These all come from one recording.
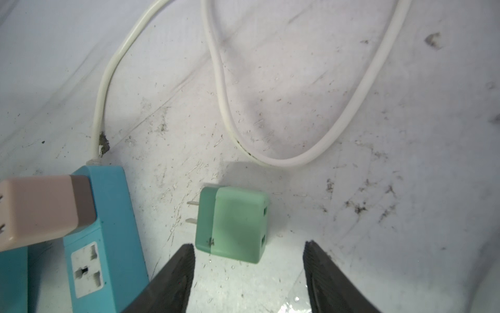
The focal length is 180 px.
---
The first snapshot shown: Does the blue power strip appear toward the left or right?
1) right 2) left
2
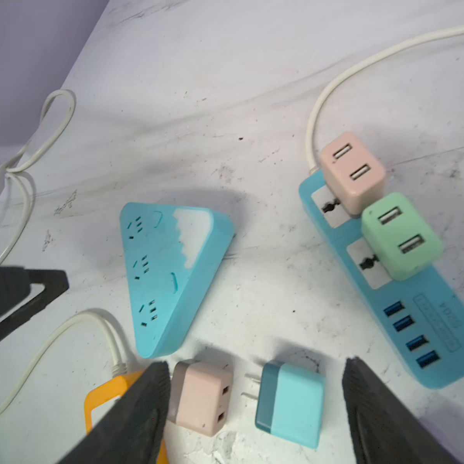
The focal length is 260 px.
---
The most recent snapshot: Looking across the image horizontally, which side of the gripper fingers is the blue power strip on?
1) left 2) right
2
